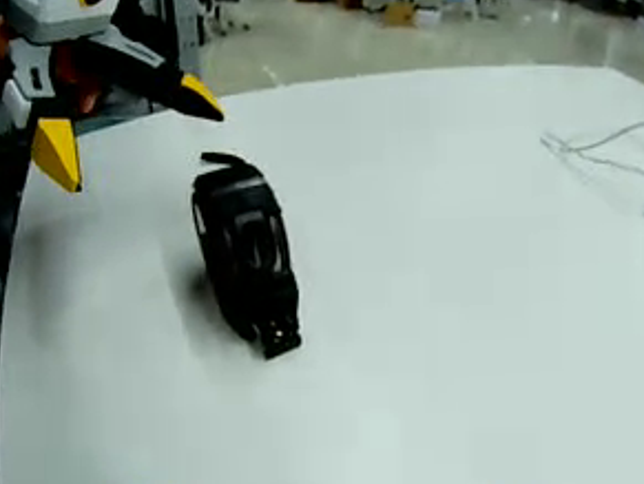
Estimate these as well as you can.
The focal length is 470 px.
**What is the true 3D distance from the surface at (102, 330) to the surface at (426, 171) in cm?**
The surface at (102, 330) and the surface at (426, 171) are 29.9 centimeters apart.

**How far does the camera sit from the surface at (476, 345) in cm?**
Measured from the camera, the surface at (476, 345) is 25.8 centimeters away.

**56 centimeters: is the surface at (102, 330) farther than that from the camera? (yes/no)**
no

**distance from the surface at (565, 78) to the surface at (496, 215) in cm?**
Going straight from the surface at (565, 78) to the surface at (496, 215) covers 47.9 centimeters.

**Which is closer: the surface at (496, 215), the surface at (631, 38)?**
Measured from the camera, the closer of the surface at (496, 215) and the surface at (631, 38) is the surface at (496, 215).

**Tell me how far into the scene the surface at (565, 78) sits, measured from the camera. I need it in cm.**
The range from the camera to the surface at (565, 78) is 66.8 centimeters.

